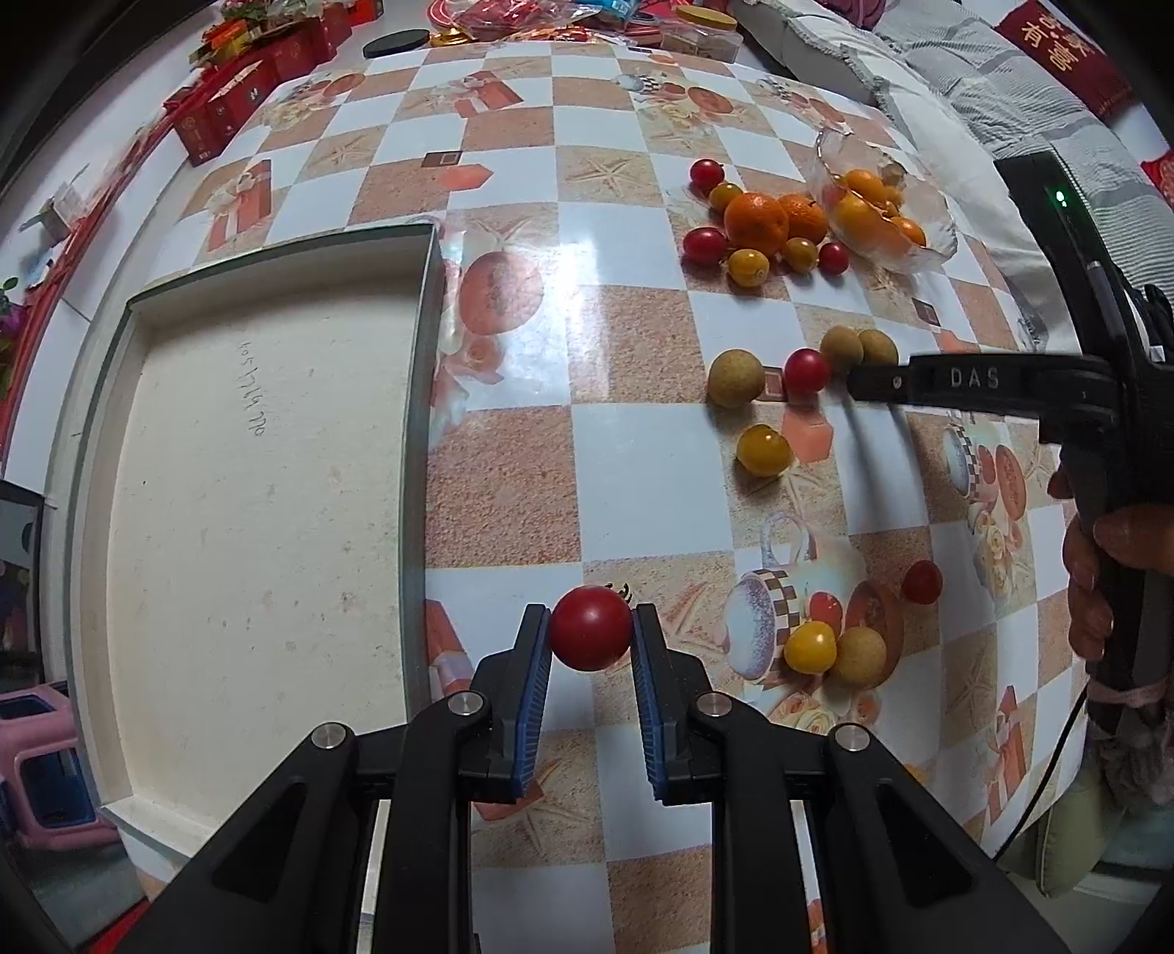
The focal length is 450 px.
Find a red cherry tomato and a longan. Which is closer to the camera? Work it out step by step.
Red cherry tomato: pixel (591, 628), depth ≈ 11.2 cm
Longan: pixel (861, 655), depth ≈ 15.8 cm
Compare the depths: 11.2 < 15.8
Closer: red cherry tomato
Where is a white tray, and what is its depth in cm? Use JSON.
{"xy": [243, 514], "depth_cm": 15.8}
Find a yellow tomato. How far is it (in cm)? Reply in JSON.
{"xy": [809, 646], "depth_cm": 16.1}
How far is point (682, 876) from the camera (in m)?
0.147
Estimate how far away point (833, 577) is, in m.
0.186
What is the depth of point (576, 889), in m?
0.142
